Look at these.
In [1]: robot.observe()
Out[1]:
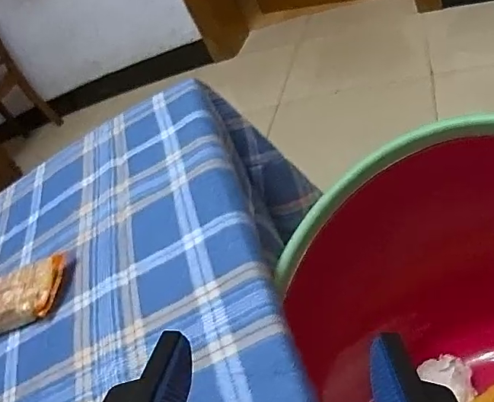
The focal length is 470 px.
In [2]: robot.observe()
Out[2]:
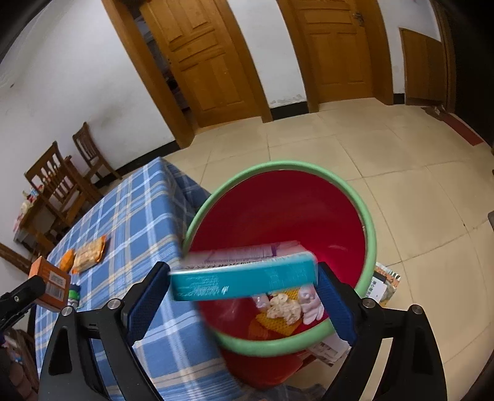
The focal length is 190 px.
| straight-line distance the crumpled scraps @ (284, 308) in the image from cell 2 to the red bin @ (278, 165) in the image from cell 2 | 0.9 feet. |
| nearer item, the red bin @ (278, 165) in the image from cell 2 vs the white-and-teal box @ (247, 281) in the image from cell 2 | The white-and-teal box. |
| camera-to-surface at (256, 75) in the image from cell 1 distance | 5.7 feet. |
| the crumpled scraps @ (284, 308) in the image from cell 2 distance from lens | 1.1 feet. |
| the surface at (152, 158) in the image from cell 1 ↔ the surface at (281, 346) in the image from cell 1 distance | 0.7 feet. |
